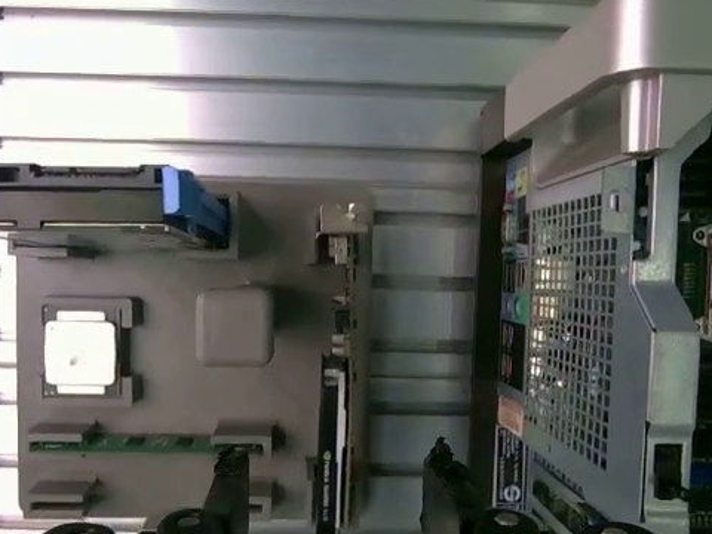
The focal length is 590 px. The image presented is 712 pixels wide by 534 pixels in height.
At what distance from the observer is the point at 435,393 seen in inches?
14.61

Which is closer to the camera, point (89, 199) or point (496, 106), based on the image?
point (89, 199)

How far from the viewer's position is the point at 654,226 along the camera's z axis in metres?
0.224

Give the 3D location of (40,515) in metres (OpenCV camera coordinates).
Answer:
(-0.184, 0.145, 0.320)

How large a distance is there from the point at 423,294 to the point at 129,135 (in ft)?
0.683

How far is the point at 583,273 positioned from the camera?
26.2cm

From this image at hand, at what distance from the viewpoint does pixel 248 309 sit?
21.7 cm

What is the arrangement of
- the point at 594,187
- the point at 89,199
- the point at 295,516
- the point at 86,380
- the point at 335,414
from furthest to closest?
the point at 295,516 > the point at 86,380 > the point at 335,414 > the point at 594,187 > the point at 89,199

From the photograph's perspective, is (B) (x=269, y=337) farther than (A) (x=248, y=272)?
No

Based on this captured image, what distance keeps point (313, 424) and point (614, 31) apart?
25.9 centimetres

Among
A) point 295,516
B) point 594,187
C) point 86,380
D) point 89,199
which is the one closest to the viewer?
point 89,199

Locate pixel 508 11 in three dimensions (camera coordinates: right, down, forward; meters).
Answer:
(0.094, -0.159, 0.376)

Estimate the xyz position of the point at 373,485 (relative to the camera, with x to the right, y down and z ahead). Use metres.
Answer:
(0.011, 0.139, 0.367)

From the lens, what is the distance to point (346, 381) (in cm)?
28.5

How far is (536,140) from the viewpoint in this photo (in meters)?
0.319

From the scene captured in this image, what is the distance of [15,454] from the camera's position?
347mm

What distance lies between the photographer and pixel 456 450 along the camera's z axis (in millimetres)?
370

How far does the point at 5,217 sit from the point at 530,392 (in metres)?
0.258

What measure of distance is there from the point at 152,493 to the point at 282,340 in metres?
0.124

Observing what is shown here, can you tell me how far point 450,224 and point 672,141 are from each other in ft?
0.554

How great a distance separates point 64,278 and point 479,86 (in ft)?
0.926

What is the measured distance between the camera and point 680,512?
20.8 centimetres

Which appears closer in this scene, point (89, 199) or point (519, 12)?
point (89, 199)
